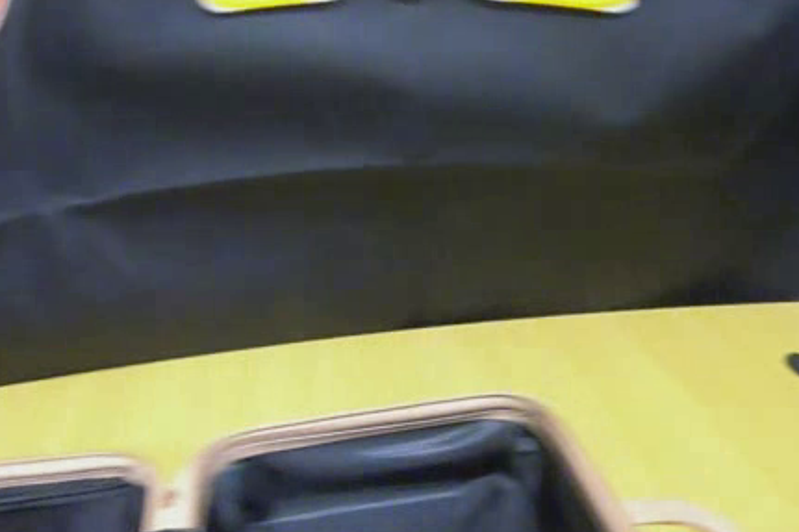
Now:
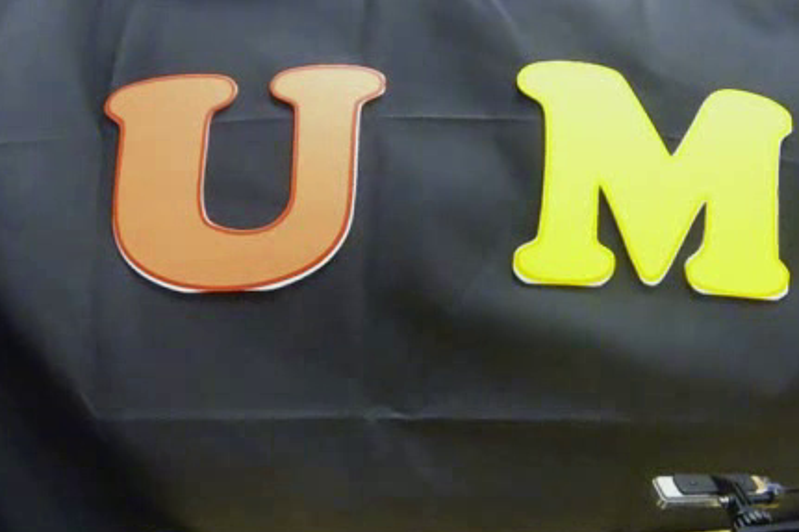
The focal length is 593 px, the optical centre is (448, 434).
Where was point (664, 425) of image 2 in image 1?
[451, 166]
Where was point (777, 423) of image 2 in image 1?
[630, 169]
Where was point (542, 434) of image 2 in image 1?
[266, 202]
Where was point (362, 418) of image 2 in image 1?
[42, 217]
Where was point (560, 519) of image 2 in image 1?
[318, 315]
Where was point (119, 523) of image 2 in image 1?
out of view
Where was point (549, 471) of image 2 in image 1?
[287, 251]
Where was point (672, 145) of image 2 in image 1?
out of view
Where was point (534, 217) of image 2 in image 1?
out of view
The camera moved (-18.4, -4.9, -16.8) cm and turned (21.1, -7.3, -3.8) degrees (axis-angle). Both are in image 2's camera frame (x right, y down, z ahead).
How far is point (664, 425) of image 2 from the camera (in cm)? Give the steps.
In image 1: (451, 166)
Lens distortion: too large to triangulate
Estimated depth ≈ 66.5 cm
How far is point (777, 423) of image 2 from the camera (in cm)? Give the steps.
In image 1: (630, 169)
Lens distortion: too large to triangulate
Estimated depth ≈ 67.6 cm
